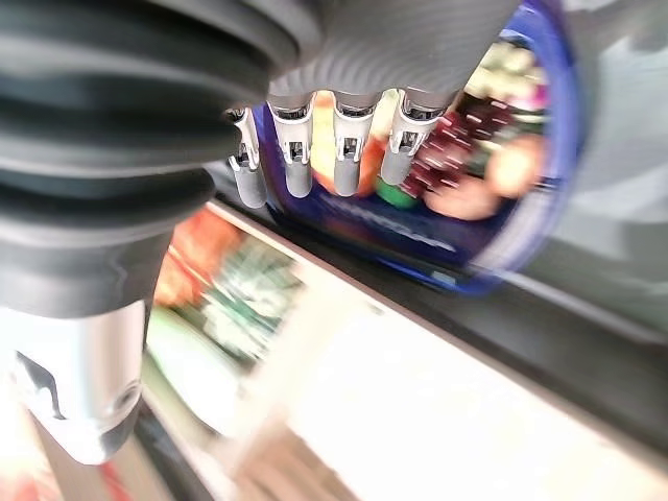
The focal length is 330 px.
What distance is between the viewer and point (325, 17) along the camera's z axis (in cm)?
6.1

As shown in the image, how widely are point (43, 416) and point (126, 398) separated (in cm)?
1.5

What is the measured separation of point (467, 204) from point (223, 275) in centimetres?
41.6

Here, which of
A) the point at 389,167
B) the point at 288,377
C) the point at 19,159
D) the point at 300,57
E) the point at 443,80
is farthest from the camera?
the point at 288,377

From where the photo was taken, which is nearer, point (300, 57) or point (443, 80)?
point (300, 57)

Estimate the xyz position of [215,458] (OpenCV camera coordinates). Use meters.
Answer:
(-0.176, 0.313, 0.562)

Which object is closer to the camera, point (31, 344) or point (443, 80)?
point (31, 344)

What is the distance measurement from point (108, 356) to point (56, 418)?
19 millimetres

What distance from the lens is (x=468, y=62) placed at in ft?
0.276

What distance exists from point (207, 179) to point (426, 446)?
1.833 ft

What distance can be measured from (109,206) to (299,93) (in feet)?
0.257

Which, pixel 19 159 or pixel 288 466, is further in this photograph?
pixel 288 466

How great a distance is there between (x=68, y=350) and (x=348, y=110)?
0.410ft

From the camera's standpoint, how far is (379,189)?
1.801 ft

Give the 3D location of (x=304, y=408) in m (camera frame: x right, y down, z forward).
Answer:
(-0.029, 0.252, 0.615)

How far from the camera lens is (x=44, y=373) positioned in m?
0.060

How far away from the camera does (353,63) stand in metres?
0.081

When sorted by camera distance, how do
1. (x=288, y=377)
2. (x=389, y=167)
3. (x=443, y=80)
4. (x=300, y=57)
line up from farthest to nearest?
(x=288, y=377), (x=389, y=167), (x=443, y=80), (x=300, y=57)

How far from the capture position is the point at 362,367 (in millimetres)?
560

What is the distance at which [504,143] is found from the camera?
0.399 m

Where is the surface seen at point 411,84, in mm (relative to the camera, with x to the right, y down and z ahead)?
(25, -52, 91)

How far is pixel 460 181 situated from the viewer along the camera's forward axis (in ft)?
1.464

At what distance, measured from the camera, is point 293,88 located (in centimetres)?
9.6
